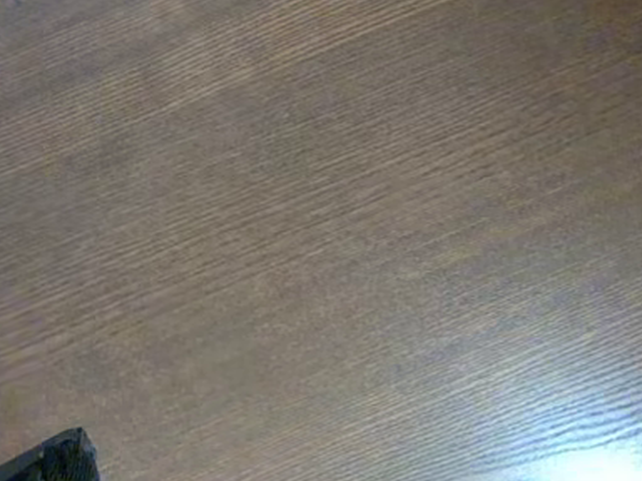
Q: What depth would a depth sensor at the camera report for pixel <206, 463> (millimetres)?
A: 297 millimeters
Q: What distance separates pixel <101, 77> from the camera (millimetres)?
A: 320 millimeters
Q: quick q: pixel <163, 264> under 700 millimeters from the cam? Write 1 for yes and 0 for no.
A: 1
